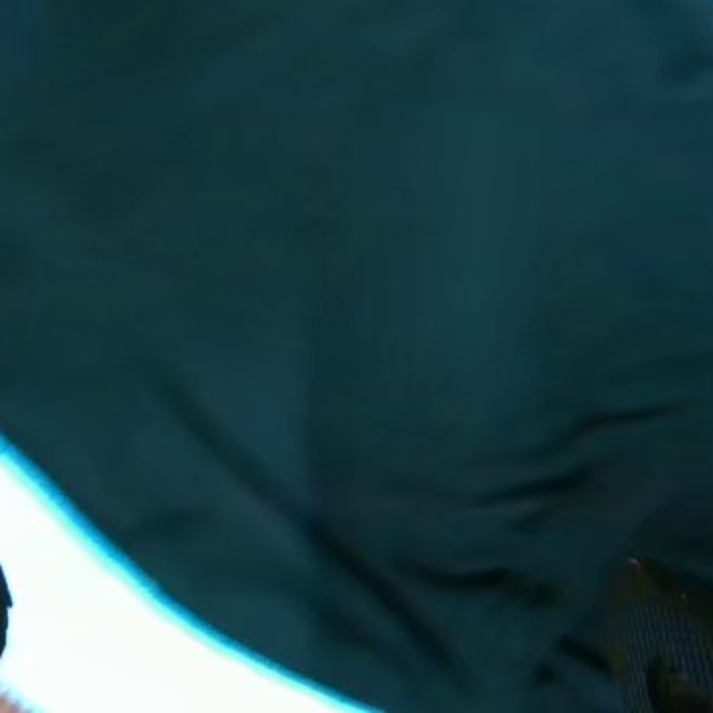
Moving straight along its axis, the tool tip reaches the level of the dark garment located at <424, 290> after 6 inches.
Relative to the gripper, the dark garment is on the right.
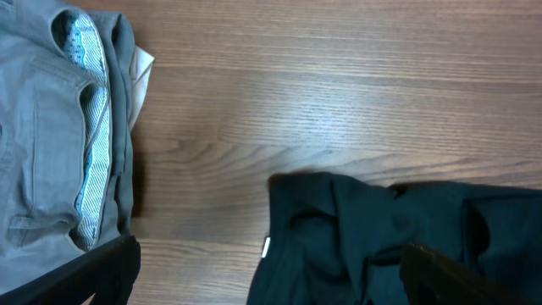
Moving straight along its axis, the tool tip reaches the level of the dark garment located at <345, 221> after 6 inches.
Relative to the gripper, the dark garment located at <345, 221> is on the right.
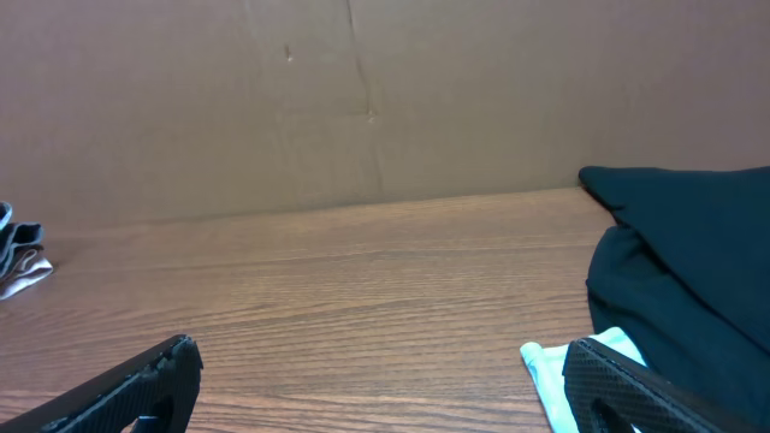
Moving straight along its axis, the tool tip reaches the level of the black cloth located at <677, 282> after 9 inches.
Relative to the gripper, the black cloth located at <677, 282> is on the right.
